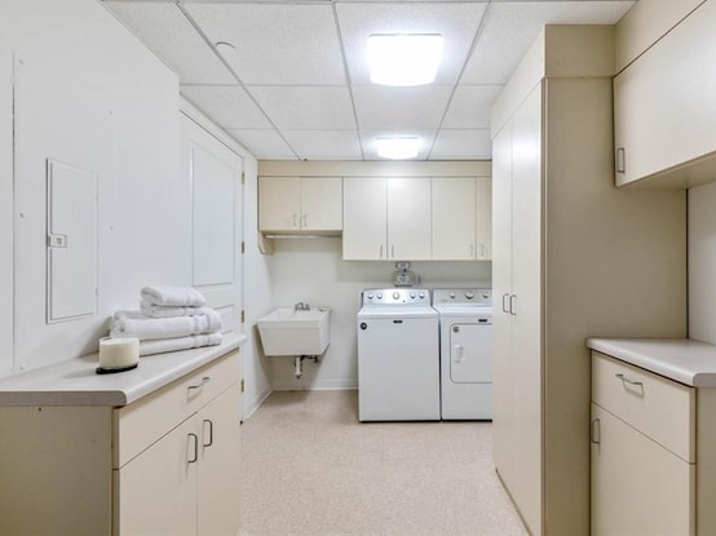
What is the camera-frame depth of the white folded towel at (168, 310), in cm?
135.2
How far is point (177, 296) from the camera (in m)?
1.357
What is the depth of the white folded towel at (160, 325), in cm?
131.5
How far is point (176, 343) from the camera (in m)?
1.337
